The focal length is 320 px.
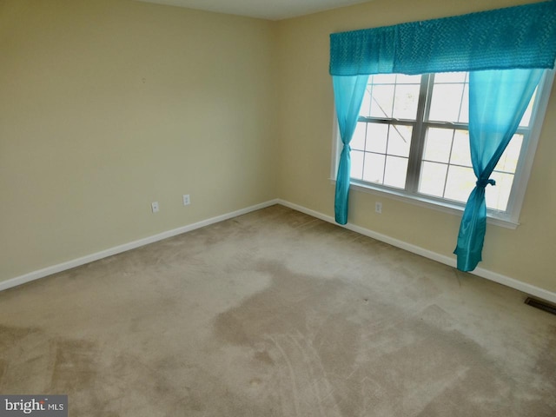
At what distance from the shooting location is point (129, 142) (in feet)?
9.93

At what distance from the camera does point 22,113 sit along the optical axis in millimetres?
2432

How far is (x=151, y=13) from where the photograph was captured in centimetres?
287

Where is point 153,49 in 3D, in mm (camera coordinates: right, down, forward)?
(-1162, -1486, 2955)

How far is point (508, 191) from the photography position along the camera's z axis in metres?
2.49

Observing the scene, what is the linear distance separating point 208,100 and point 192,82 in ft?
0.85

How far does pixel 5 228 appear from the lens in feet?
8.34

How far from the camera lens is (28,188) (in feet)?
8.45

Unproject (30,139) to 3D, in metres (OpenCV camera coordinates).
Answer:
(-1.95, -0.55, 2.50)

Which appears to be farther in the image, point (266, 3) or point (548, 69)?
point (266, 3)

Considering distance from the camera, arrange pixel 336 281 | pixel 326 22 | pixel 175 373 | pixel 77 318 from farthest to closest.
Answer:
pixel 326 22 > pixel 336 281 > pixel 77 318 > pixel 175 373

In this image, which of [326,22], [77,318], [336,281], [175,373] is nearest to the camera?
[175,373]

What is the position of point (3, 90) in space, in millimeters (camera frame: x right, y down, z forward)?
(-2012, -864, 2328)

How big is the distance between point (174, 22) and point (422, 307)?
10.9ft

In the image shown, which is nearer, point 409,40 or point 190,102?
point 409,40

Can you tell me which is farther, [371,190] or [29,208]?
[371,190]

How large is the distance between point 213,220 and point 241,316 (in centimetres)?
181

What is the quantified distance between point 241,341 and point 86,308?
1.24m

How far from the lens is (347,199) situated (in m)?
3.59

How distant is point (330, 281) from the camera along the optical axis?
2.72 metres

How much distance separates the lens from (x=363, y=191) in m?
3.46

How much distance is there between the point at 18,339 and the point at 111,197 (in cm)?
136

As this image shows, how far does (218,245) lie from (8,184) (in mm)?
1816
